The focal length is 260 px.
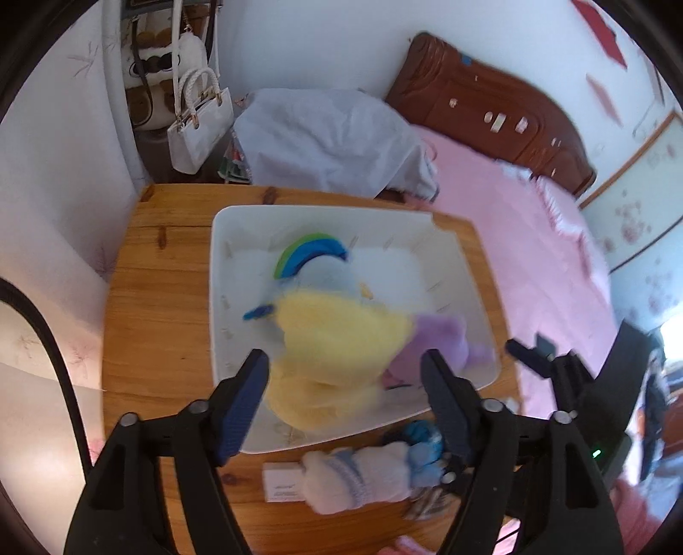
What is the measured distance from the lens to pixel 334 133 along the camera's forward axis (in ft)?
1.80

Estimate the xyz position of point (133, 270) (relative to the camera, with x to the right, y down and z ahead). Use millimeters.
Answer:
(-277, -20, 267)

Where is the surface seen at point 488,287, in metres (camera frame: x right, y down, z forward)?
(0.274, 0.006, 0.440)

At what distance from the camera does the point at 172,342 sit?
25.4cm

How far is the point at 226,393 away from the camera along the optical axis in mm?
78

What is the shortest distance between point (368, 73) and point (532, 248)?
0.80 meters

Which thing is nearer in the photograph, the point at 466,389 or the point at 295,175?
the point at 466,389

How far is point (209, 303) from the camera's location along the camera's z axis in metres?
0.29

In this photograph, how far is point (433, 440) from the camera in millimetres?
235

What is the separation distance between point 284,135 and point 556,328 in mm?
925

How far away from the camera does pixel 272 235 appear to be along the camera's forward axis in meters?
0.30

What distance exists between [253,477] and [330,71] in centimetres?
97.6

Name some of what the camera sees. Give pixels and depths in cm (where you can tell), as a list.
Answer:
- purple plush [440, 337]
- pink bed [534, 265]: 68.6 cm
- blurred yellow plush [337, 346]
- white plastic bin [222, 265]
- white-and-blue plush [363, 474]: 20.2 cm
- wooden table [162, 299]: 26.9 cm

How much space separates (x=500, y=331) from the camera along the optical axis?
0.41 m

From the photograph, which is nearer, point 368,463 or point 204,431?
point 204,431

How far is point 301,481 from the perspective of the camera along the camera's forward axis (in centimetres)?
20.8

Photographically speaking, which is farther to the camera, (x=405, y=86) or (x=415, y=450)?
(x=405, y=86)

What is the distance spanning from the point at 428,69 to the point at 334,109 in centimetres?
34.7
